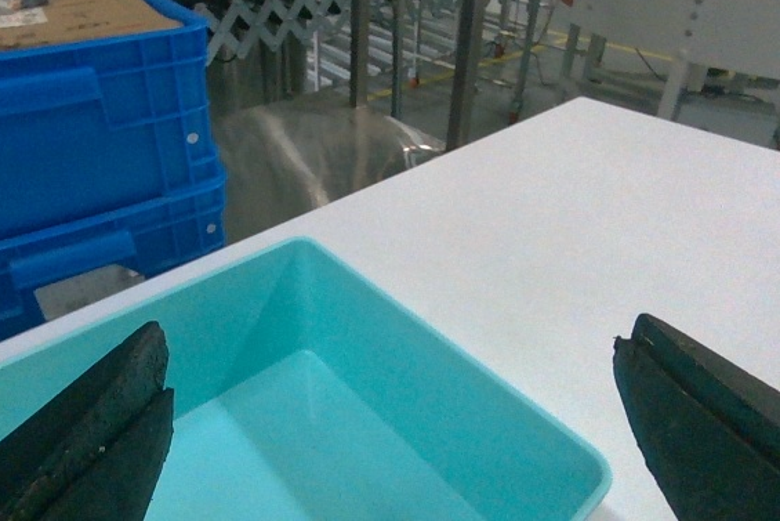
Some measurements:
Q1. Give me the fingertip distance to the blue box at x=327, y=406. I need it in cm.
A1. 30.4 cm

